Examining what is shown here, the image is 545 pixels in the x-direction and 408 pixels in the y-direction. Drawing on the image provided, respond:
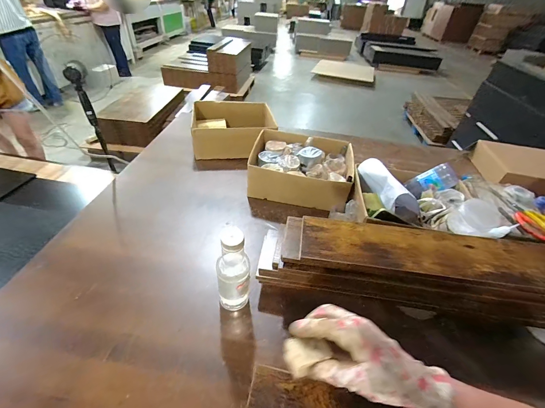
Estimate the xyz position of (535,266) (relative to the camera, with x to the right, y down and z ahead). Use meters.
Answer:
(0.495, 0.117, 0.477)

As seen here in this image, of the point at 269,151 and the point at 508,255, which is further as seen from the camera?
the point at 269,151

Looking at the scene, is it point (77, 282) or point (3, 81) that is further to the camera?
point (3, 81)

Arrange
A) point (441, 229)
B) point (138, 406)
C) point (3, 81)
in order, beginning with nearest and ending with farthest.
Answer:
1. point (138, 406)
2. point (441, 229)
3. point (3, 81)

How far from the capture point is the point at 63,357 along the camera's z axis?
1.485 ft

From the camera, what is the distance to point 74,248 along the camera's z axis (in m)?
0.611

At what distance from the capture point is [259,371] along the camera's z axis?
328mm

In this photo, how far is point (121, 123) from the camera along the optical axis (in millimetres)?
2072

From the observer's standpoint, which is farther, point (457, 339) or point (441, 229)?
point (441, 229)

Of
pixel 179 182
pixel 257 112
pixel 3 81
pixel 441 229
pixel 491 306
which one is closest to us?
pixel 491 306

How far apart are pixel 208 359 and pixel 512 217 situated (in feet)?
2.684

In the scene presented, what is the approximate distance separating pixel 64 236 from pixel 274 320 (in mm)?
558

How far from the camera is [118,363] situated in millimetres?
456

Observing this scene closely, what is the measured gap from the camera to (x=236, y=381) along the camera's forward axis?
1.469 feet

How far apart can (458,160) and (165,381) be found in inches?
48.96

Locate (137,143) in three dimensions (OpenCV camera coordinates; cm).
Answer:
(-118.4, -53.3, 221.5)

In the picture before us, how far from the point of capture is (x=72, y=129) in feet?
7.354

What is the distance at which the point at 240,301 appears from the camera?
0.513 meters

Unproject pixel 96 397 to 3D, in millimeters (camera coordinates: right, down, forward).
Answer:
(-290, 319, 418)

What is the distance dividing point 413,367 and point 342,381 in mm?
75

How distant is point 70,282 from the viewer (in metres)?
0.554

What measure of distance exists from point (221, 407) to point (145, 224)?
0.483 m

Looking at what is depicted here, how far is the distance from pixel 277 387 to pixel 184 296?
31.5 cm
